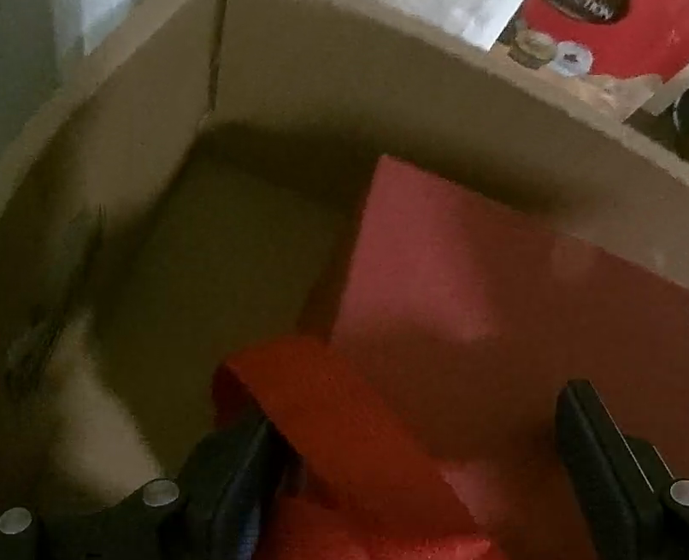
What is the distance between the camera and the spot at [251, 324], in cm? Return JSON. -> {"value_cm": 21.7}
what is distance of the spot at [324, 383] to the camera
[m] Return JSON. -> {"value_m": 0.104}
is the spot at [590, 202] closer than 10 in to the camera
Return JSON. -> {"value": true}
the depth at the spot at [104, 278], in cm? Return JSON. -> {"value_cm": 18.8}
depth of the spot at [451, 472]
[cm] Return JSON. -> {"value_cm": 10.4}
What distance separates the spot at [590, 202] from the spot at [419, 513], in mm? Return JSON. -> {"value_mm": 148}
